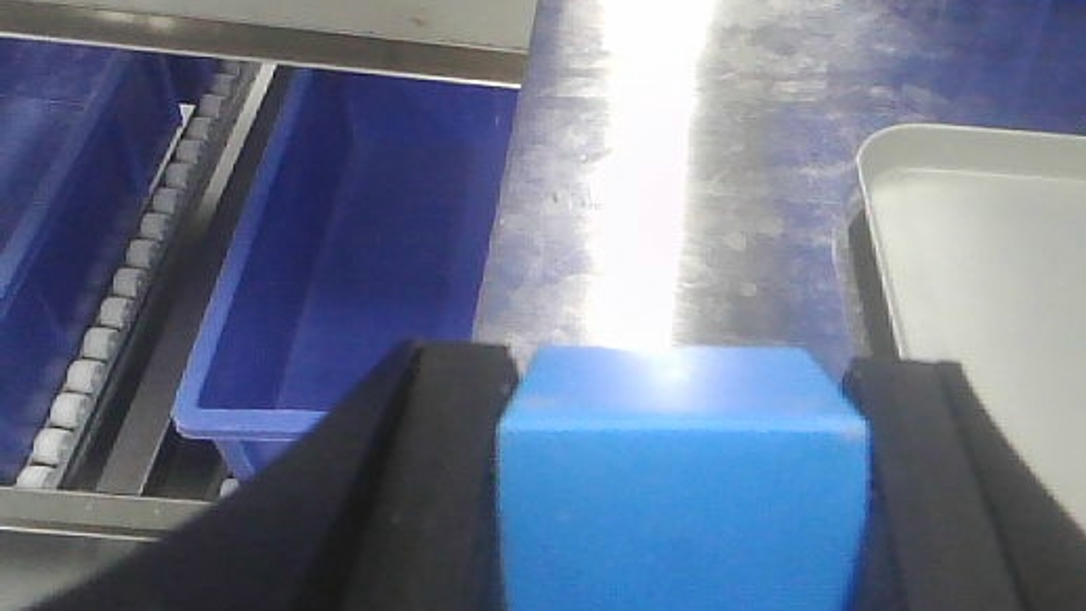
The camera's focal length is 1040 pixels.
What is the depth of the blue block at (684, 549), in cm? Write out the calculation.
Actual size ≈ 3.2 cm
Opposite edges: (500, 548), (859, 550)
Apparent size = √((859 - 500)² + (550 - 548)²) = 359 px
Depth = focal length · actual size / apparent size = 1040 · 3.2 / 359 = 9.3 cm
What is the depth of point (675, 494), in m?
0.09
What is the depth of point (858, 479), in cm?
9.4
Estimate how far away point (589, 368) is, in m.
0.11
